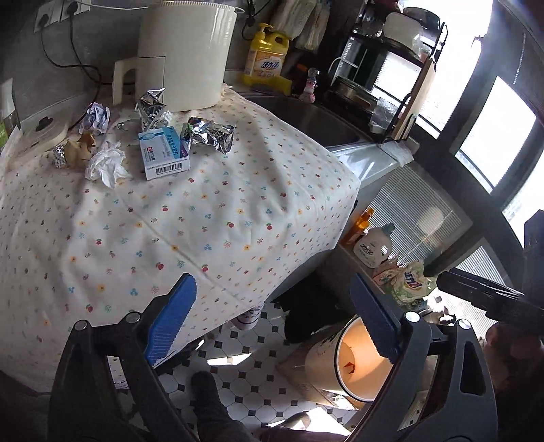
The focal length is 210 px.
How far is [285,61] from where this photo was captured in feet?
2.05

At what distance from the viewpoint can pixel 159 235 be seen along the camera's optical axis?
0.19 metres

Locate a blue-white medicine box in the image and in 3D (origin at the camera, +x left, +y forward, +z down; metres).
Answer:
(163, 156), at (0.141, 0.241, -0.080)

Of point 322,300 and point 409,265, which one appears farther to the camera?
point 322,300

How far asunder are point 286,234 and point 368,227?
2.757 ft

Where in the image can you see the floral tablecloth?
(204,221)

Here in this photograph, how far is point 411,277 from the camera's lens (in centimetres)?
74.7

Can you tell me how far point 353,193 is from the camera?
1.183 feet

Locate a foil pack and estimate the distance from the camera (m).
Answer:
[151, 105], 0.264 m

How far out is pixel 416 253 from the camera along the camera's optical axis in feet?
2.62

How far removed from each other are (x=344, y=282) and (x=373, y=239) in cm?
31.7

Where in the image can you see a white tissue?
[105, 165]

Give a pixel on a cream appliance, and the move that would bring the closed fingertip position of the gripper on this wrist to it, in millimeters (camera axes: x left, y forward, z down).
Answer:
[187, 51], offset (156, 143, -344)

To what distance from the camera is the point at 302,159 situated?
0.34 metres

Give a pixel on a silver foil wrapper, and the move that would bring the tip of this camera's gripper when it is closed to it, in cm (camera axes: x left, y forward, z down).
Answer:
[211, 134], offset (9.1, 16.1, -16.1)

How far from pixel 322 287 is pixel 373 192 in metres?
0.75

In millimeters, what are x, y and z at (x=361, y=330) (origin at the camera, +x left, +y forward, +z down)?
(-267, 513, 332)

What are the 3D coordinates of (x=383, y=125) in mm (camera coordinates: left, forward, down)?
(-347, 537, -287)

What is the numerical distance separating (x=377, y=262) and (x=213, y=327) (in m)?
0.85

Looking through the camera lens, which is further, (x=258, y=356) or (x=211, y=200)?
(x=258, y=356)

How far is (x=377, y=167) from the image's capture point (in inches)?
17.57

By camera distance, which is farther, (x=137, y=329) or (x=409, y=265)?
(x=409, y=265)

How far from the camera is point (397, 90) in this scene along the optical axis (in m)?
0.64
